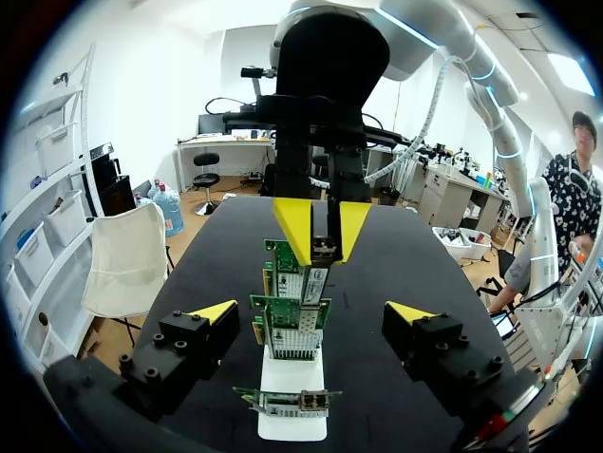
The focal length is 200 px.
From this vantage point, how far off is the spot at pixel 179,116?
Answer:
Around 208.0 cm.
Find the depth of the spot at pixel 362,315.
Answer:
The camera is 29.8 cm from the spot at pixel 362,315.
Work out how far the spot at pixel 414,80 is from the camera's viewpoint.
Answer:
205.0 cm from the camera.
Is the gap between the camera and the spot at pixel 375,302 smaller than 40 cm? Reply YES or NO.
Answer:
YES
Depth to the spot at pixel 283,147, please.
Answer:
Somewhere near 13.5 cm.
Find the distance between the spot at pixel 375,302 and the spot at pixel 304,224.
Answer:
Close to 27.3 cm.
